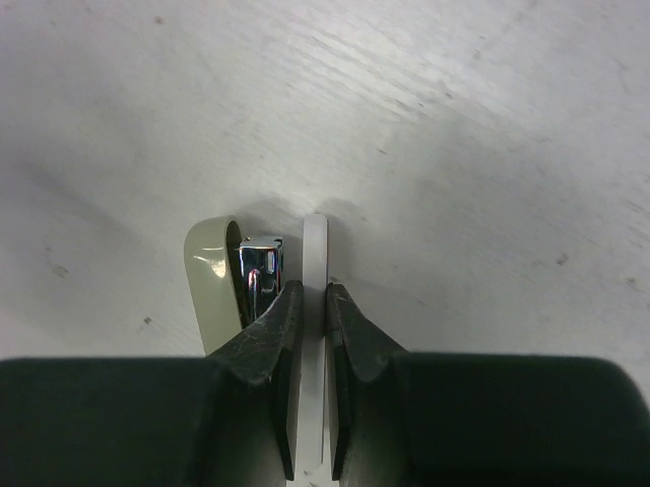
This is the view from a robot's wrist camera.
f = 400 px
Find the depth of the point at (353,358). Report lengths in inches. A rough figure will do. 3
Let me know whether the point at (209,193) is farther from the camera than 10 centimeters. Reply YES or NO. YES.
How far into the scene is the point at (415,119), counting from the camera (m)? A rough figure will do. 0.14
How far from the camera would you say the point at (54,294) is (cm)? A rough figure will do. 21
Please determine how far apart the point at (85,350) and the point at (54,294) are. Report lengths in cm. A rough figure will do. 3
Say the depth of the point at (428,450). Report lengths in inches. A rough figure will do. 1
